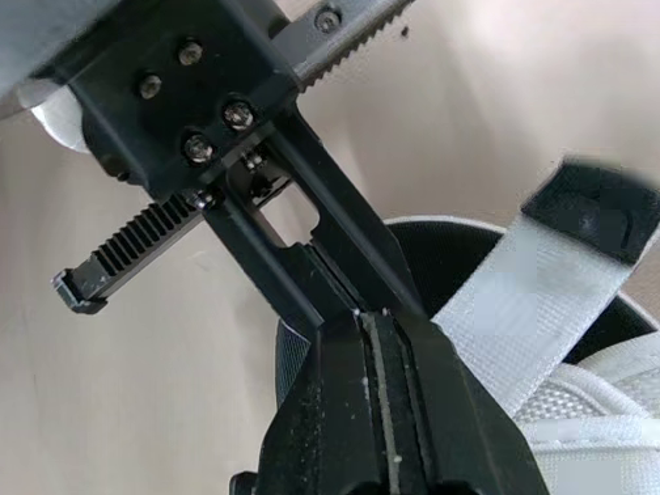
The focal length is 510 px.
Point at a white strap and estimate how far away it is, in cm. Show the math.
Location: (544, 286)
Edges: (481, 265), (575, 343)
Apparent size = sqrt((575 - 481)**2 + (343 - 265)**2) = 122 px
Physical size ~ 2.3 cm
Depth = focal length * physical size / apparent size = 510 * 2.3 / 122 = 9.6 cm
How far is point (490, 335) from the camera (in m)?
0.102
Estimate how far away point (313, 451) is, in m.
0.061
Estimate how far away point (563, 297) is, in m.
0.099
